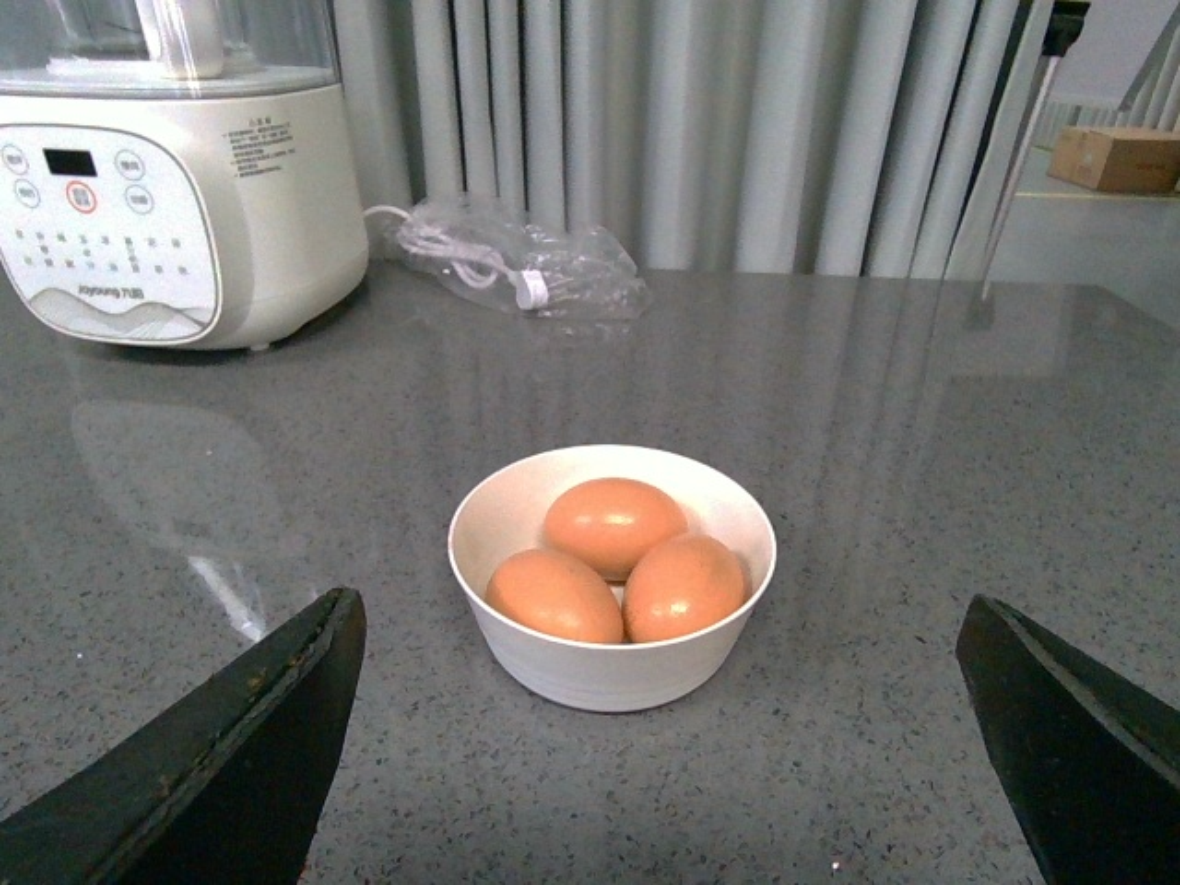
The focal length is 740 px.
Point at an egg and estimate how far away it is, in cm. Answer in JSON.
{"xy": [686, 585], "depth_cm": 24.6}
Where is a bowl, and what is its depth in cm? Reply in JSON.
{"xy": [498, 520], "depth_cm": 29.4}
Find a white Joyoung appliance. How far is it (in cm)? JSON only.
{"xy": [181, 201], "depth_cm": 42.8}
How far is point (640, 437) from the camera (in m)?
0.427
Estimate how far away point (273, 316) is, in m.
0.494
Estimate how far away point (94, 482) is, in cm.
37.9
